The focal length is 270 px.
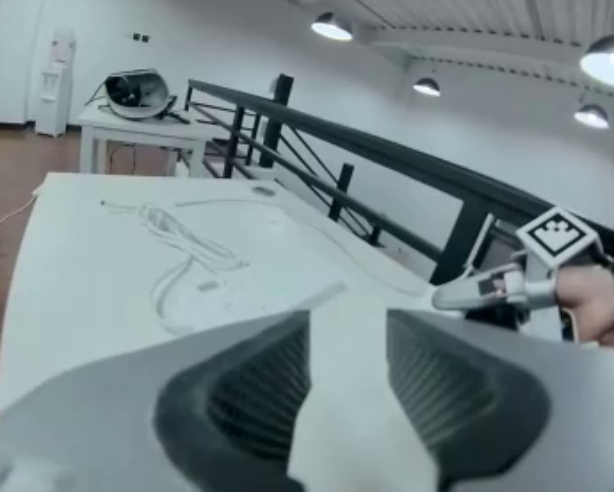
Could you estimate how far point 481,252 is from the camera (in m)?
4.989

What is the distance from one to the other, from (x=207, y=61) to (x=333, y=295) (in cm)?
393.3

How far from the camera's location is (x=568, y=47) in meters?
1.816

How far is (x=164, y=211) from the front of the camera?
1.345 feet

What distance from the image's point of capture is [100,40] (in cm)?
223.5

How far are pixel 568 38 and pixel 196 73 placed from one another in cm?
495.3

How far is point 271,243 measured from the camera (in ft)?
1.629

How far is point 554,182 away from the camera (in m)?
3.403

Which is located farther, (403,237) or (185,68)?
(185,68)

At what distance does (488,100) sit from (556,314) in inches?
216.33

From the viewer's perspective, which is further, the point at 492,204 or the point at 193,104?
the point at 193,104

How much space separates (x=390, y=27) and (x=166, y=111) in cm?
436.4

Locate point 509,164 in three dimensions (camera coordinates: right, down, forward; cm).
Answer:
(363.7, -130.1, 386.2)

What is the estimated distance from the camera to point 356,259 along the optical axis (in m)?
0.523

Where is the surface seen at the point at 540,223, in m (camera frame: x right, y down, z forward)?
(0.257, -0.012, 0.237)

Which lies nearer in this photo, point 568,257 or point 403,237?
point 568,257

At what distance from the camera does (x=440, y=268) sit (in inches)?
24.92

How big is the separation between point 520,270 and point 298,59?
176.79 inches

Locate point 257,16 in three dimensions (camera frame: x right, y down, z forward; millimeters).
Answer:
(-808, -3197, 2929)

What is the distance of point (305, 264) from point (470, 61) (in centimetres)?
566.3

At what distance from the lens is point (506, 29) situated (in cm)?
218.7

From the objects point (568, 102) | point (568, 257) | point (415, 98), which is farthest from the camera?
point (415, 98)

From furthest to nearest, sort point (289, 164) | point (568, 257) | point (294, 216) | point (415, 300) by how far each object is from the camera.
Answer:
point (289, 164)
point (294, 216)
point (415, 300)
point (568, 257)
